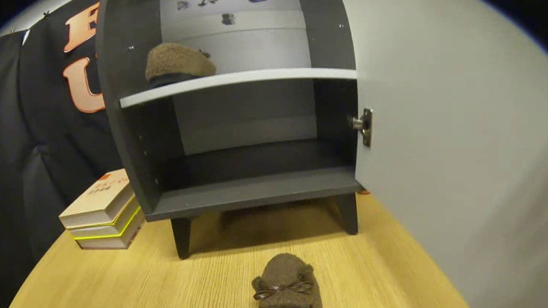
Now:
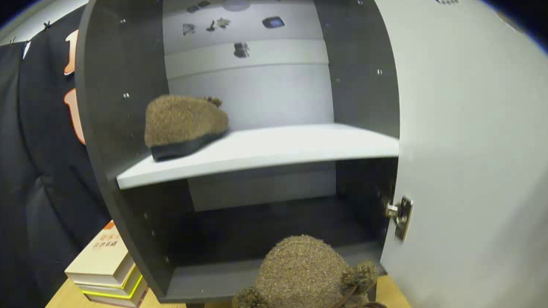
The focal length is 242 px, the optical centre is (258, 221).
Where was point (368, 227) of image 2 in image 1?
[346, 157]
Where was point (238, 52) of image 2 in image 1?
[225, 21]
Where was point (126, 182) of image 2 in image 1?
[127, 102]
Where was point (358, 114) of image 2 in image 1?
[329, 62]
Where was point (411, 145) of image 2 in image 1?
[366, 70]
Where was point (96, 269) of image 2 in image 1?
[89, 209]
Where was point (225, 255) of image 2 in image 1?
[211, 181]
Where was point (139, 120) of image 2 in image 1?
[140, 66]
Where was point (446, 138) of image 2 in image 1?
[388, 56]
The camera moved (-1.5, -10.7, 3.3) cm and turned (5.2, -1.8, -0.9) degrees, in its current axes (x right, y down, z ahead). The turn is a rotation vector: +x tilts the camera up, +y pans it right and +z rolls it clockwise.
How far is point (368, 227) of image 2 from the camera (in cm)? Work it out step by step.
Same point in image 1: (346, 157)
Lens distortion: too large to triangulate
Depth by eye ~ 38.3 cm
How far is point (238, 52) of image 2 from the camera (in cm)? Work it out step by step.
Same point in image 1: (225, 21)
Lens distortion: too large to triangulate
Depth by eye ~ 37.4 cm
